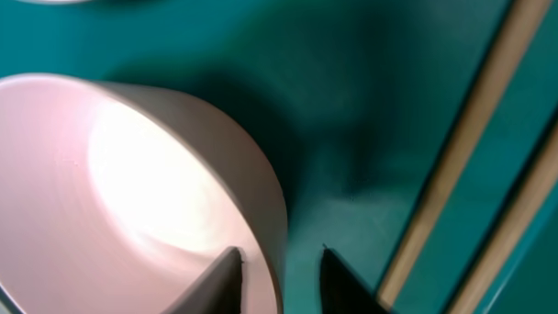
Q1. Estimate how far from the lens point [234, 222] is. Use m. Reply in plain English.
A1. The camera is 0.120m from point [234, 222].

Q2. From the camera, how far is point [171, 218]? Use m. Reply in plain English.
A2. Around 0.129m.

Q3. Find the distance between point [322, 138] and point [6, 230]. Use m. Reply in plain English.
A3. About 0.123m.

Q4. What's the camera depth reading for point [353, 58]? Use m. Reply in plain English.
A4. Looks like 0.095m.

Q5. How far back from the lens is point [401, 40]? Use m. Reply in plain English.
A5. Its depth is about 0.089m.

